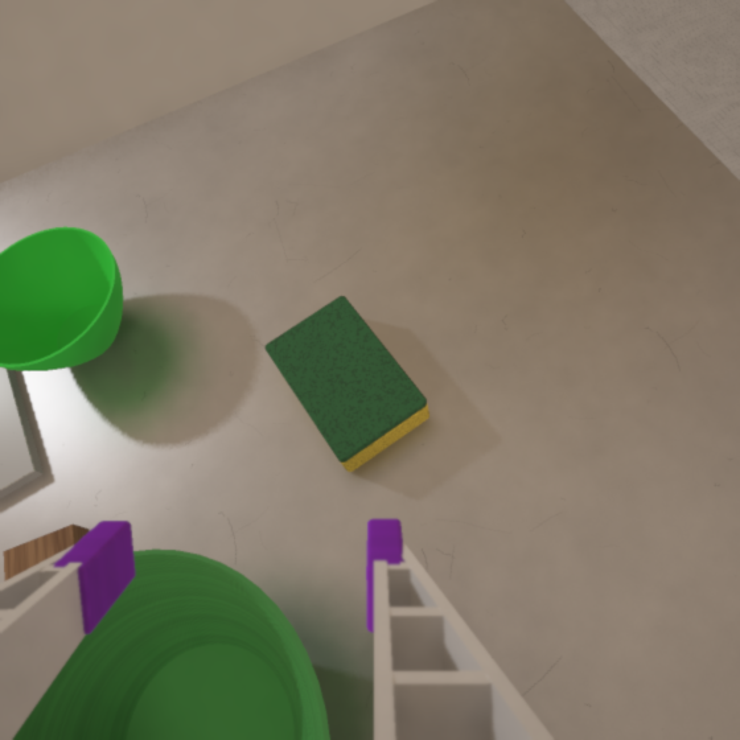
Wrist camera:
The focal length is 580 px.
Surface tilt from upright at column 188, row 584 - 23°
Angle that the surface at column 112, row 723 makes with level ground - 61°
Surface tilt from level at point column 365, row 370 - 0°
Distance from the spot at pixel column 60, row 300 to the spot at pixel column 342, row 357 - 25.4cm
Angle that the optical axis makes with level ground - 63°
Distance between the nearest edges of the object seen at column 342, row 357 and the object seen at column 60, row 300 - 11.2cm
